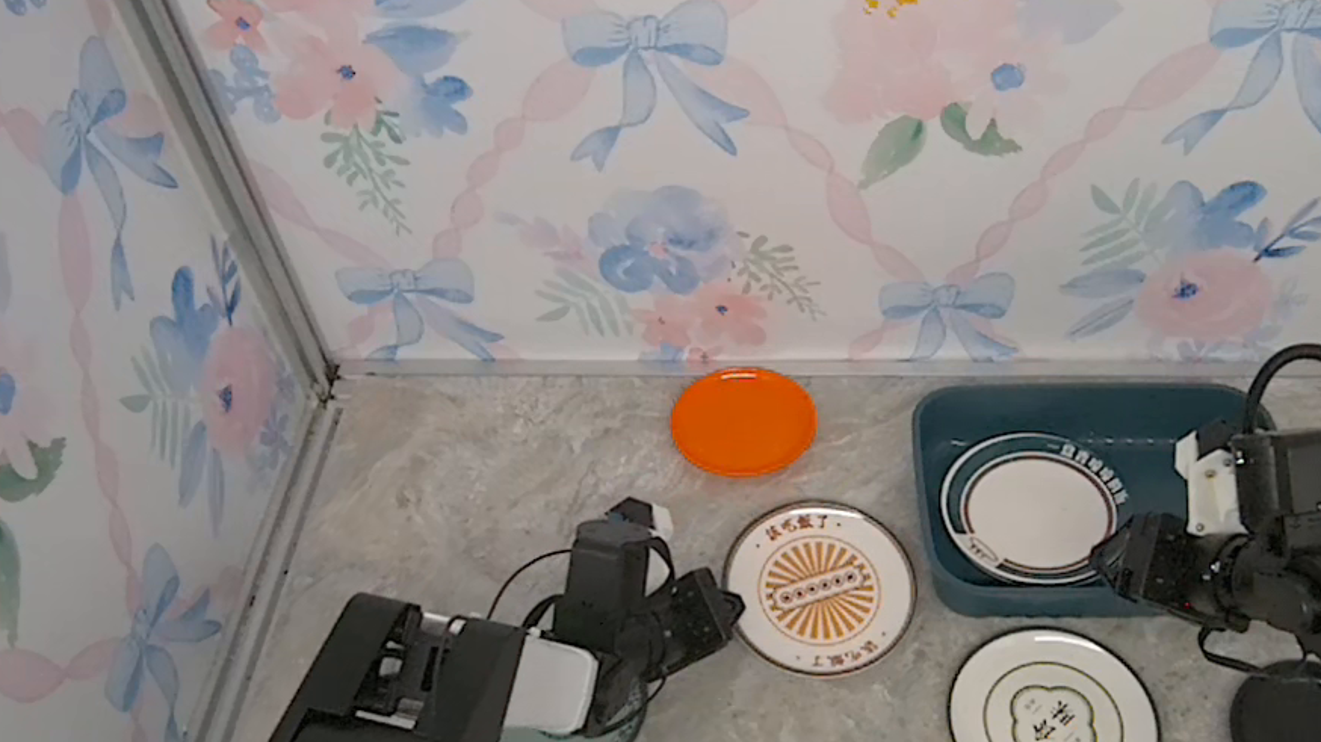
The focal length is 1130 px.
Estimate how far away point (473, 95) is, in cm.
102.2
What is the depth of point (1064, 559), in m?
1.046
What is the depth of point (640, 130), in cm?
105.0
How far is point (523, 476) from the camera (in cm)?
113.4
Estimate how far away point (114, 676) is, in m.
0.902
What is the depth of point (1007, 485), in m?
1.116
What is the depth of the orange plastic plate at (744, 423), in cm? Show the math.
Endpoints: (671, 423), (818, 423)
Actual span ≈ 15.3 cm
Span in pixels = 818 - 671 = 147 px
Distance = focal length · actual span / span in pixels = 1130 · 15.3 / 147 = 117.6 cm
